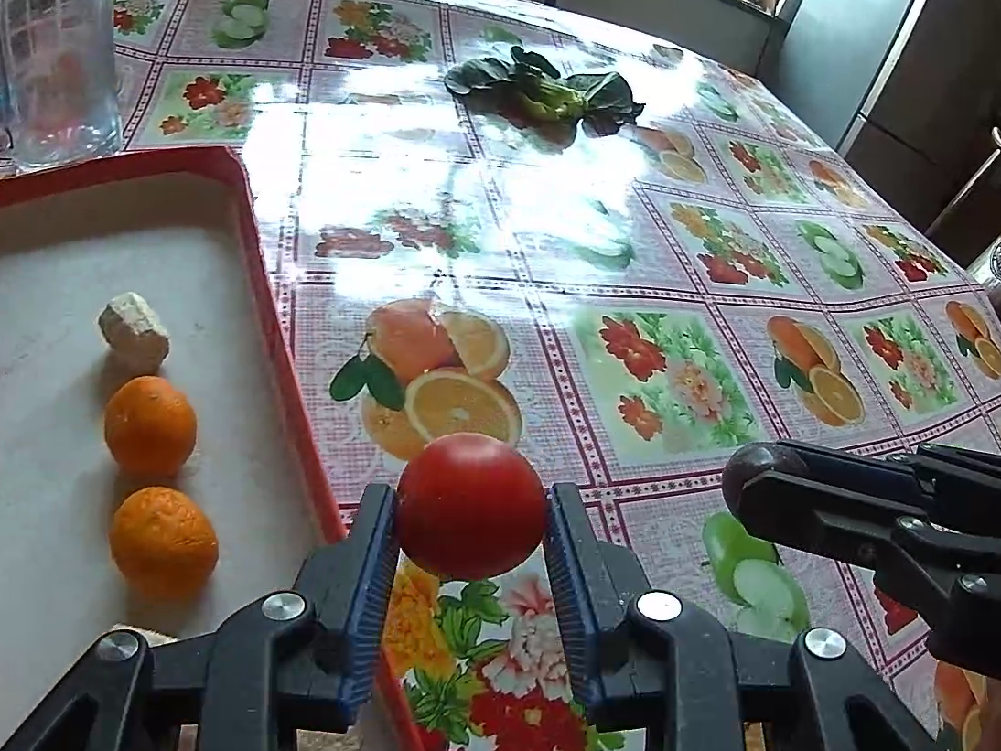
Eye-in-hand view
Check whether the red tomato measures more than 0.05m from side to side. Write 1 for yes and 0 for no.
0
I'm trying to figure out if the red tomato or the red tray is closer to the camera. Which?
the red tomato
